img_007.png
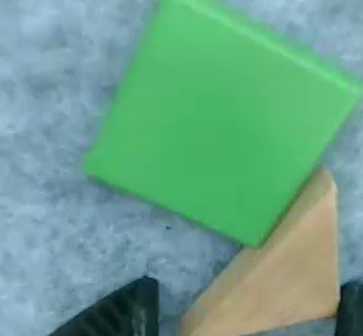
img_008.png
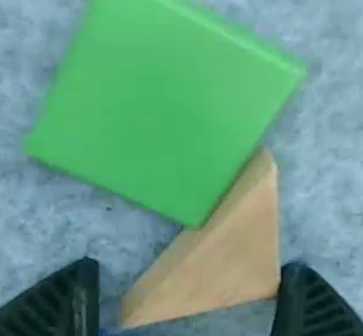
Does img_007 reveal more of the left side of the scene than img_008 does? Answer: yes
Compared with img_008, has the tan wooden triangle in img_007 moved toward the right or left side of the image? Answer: right
